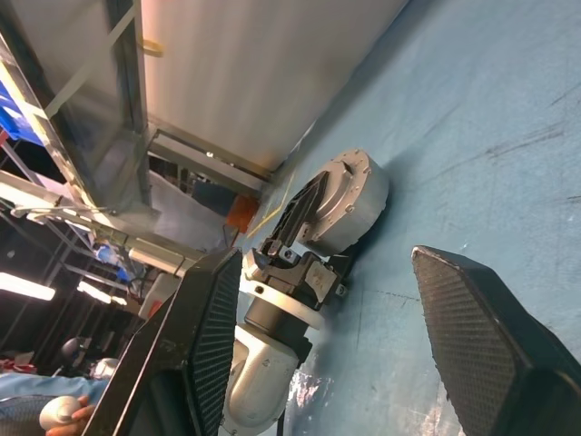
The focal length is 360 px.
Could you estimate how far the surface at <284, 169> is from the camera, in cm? 92
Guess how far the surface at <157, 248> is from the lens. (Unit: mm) 993
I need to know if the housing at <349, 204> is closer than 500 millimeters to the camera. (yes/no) yes
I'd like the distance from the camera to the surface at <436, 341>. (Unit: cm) 9
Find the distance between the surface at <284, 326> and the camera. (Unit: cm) 27
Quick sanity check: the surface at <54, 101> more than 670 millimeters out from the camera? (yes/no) no
